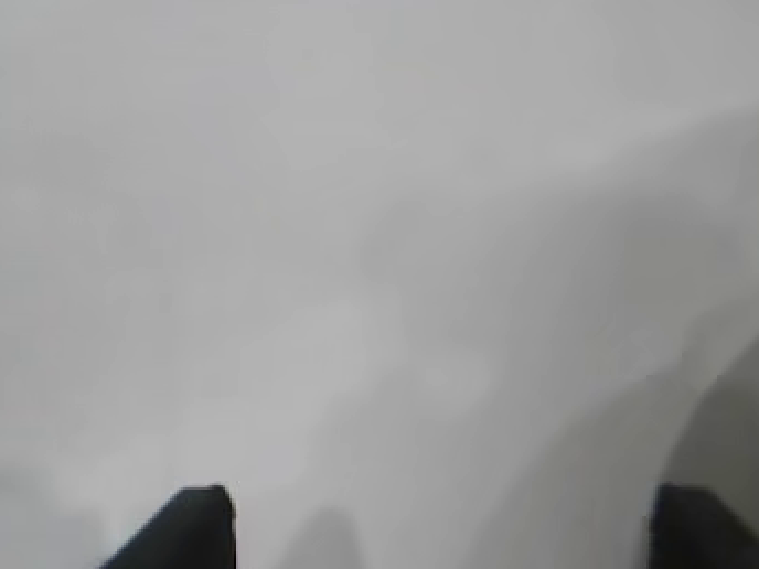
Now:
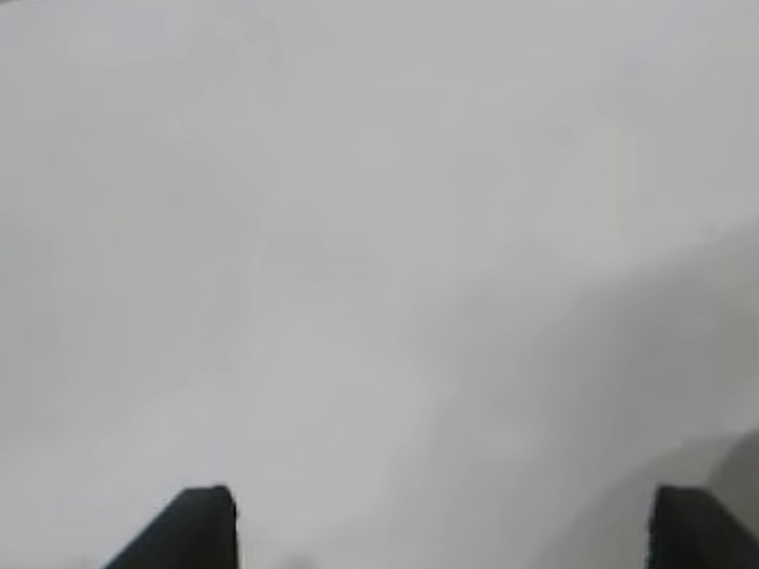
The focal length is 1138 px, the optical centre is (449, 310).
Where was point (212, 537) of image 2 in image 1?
on the gripper
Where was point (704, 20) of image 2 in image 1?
out of view
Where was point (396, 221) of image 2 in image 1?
[330, 119]
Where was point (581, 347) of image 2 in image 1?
[545, 266]
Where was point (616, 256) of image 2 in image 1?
[586, 162]
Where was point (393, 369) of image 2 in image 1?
[328, 292]
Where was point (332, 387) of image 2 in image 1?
[255, 313]
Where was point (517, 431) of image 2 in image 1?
[472, 362]
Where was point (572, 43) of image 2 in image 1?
out of view
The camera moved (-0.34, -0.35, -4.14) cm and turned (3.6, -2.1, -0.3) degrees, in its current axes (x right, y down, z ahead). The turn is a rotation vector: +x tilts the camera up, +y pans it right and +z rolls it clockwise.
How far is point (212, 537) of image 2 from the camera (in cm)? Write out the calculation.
Match in image 1: it moves with the camera, so can't triangulate
Estimated depth ~ 10.7 cm
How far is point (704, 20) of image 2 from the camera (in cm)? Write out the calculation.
Match in image 1: out of view, so can't triangulate
Estimated depth ~ 36.5 cm
